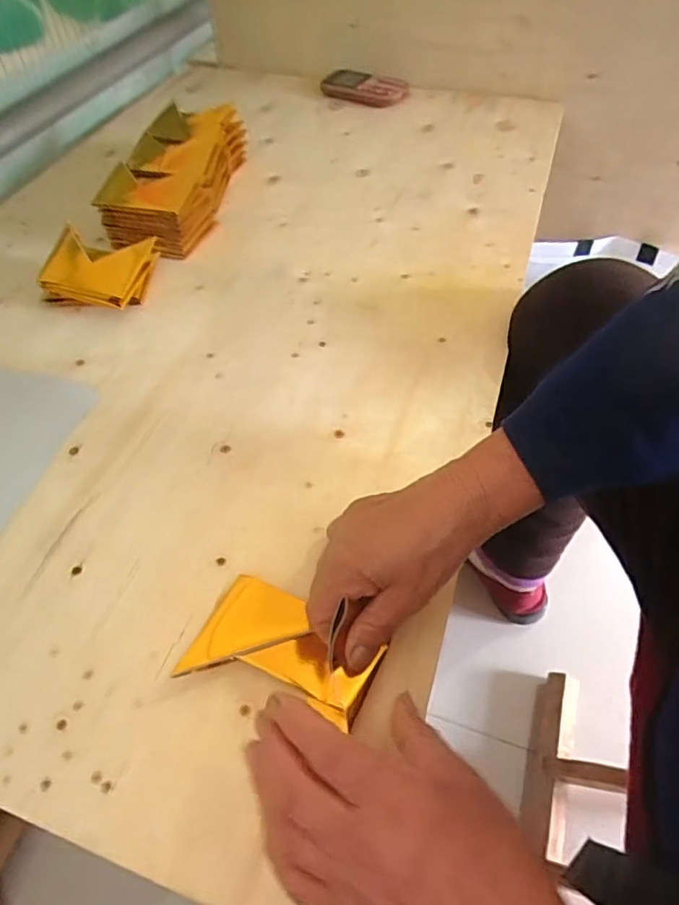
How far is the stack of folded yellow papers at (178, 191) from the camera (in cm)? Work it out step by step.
Edge pixels: (232, 106), (115, 248)
Actual size ~ 21.7 cm
Size in pixels = sqrt((232 - 115)**2 + (248 - 106)**2) = 184 px
Focal length ~ 540 px
Depth = focal length * actual size / size in pixels = 540 * 21.7 / 184 = 63.7 cm
